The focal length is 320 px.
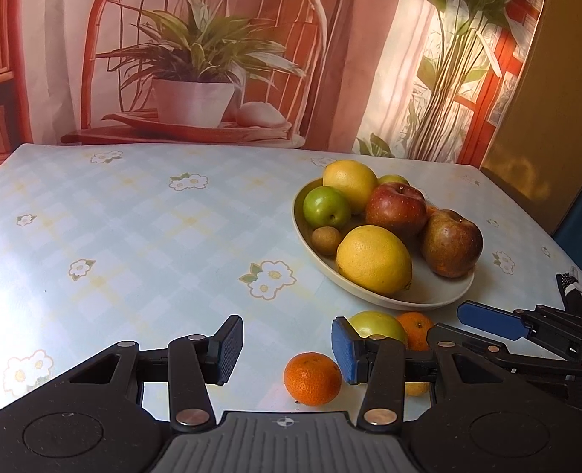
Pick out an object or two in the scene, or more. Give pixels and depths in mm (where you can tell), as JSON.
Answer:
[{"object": "mandarin", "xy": [312, 380], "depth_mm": 167}, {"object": "green apple", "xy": [378, 326], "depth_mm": 189}, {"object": "kiwi", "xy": [325, 239], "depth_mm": 276}, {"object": "beige plate", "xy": [442, 298]}]

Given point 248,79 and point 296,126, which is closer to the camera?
point 248,79

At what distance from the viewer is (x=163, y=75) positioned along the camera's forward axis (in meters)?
0.446

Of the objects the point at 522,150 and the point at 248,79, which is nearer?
the point at 248,79

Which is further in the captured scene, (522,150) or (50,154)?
(522,150)

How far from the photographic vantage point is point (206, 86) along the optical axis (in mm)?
476

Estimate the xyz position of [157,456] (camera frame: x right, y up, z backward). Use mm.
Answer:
(-25, -40, -45)

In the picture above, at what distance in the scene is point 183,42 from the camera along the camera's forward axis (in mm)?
417

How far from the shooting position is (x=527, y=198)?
70.2 centimetres

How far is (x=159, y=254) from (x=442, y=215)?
0.857ft

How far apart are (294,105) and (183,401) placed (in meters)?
0.551

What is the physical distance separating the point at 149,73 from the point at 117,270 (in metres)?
0.370

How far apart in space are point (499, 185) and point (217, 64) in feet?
2.452

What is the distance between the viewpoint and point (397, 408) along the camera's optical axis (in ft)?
0.199

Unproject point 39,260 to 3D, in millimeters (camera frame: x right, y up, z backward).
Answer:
(-223, -20, -219)

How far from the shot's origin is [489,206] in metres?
0.468

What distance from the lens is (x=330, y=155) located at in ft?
1.582

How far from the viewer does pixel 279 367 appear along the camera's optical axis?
0.660 ft
